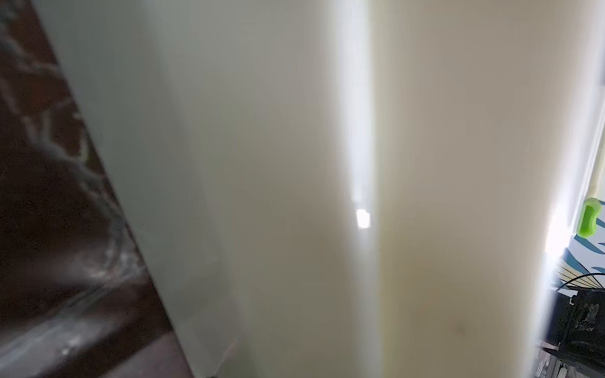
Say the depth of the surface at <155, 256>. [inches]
About 4.0 in.

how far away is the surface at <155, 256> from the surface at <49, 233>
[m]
About 0.023 m.

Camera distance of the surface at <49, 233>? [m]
About 0.090 m.

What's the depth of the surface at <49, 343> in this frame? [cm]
About 9.5 cm.

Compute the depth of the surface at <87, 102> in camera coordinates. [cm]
About 8.7 cm.

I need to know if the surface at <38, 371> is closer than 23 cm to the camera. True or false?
True.

